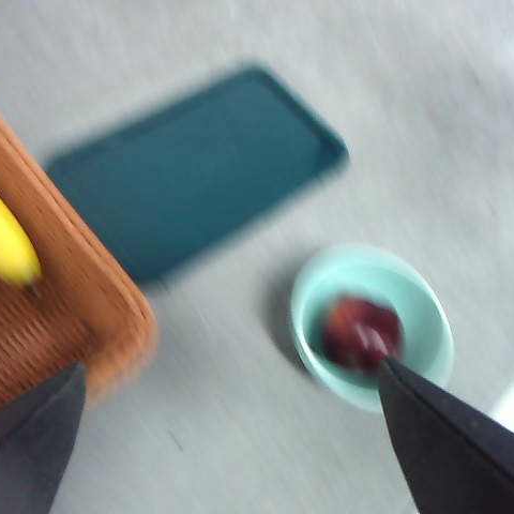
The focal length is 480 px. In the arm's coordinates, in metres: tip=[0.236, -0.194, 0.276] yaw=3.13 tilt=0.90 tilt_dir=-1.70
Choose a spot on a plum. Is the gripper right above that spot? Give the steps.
Plum: at (361, 332)
Spot straight below the gripper: (186, 483)
Offset right in the picture ≈ 0.123 m
Offset up in the picture ≈ 0.097 m
Picture right, in the arm's axes = (cos(yaw), sin(yaw)) = (cos(3.13), sin(3.13)) = (-1.000, 0.012)
Picture up, in the arm's axes = (-sin(yaw), cos(yaw)) = (-0.012, -1.000)
Move = offset right × picture right + offset up × picture up = 0.123 × (-1.000, 0.012) + 0.097 × (-0.012, -1.000) = (-0.124, -0.096) m
Target = tip + move = (0.236, -0.194) + (-0.124, -0.096) = (0.112, -0.290) m
Length of the move = √((-0.124)² + (-0.096)²) = 0.157 m
Lined up (within 0.02 m)? 0.157 ≥ 0.02, so no
